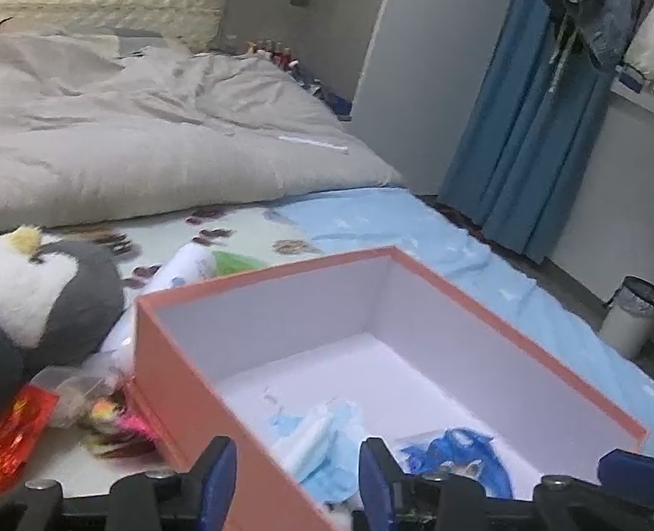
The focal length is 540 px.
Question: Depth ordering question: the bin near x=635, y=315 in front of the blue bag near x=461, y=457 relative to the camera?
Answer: No.

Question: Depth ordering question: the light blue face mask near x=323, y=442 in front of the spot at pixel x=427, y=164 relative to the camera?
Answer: Yes.

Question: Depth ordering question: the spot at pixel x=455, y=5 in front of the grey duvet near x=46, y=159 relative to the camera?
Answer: No.

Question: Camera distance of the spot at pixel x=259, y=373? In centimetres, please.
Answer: 53.3

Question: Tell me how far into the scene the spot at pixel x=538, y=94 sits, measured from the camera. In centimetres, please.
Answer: 219.6

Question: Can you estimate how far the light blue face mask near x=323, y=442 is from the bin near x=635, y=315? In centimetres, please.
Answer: 191.6

